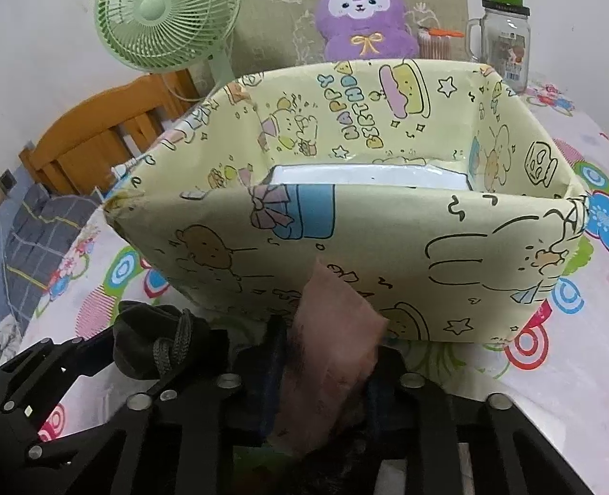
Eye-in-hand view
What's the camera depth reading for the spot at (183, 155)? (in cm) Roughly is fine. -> 16 cm
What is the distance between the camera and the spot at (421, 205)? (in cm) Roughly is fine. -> 7 cm
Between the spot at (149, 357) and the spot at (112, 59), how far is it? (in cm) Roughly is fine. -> 75 cm
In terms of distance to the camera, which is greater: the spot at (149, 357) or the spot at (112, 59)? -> The spot at (112, 59)
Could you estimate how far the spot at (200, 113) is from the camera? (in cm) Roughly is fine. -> 17 cm
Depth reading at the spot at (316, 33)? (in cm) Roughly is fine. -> 44 cm
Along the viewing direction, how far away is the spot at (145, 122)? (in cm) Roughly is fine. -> 61 cm
